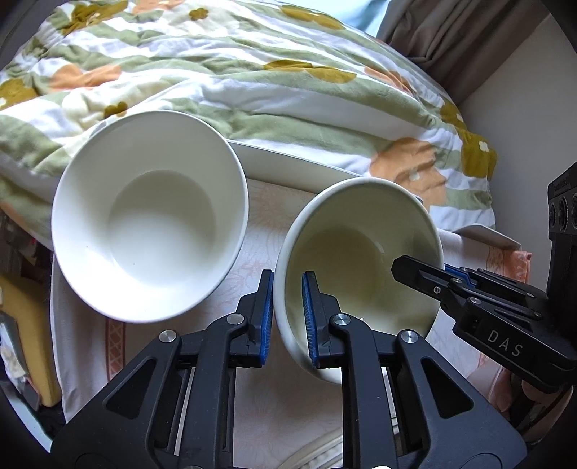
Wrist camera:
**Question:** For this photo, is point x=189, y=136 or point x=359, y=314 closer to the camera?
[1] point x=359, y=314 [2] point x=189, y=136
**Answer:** 2

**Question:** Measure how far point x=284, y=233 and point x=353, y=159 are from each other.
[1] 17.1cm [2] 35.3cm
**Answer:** 2

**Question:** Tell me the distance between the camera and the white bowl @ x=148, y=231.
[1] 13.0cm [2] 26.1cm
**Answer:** 1

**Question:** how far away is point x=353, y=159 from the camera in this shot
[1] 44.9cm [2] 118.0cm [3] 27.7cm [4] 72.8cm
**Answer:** 1

